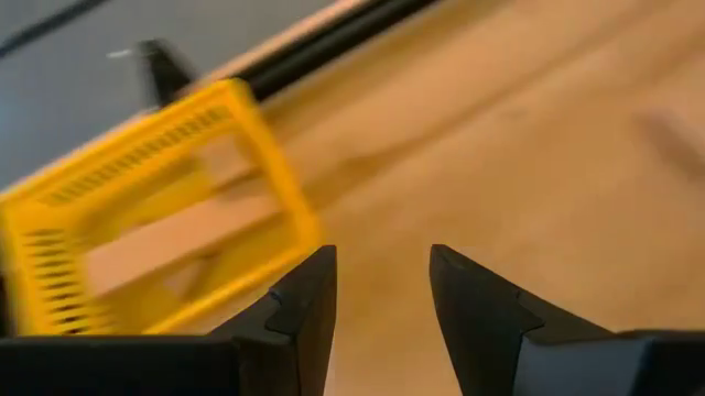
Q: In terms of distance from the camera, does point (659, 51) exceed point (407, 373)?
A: yes
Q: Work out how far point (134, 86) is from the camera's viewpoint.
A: 111.3 centimetres
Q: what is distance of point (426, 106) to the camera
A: 25.0 centimetres
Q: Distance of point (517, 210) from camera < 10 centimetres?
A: no
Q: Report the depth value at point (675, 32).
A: 25.2 centimetres
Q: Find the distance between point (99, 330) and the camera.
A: 21.2 centimetres
